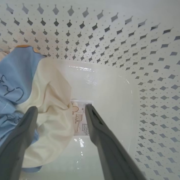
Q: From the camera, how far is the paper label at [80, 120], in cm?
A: Somewhere near 22cm.
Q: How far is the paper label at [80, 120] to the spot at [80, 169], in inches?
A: Just about 3in.
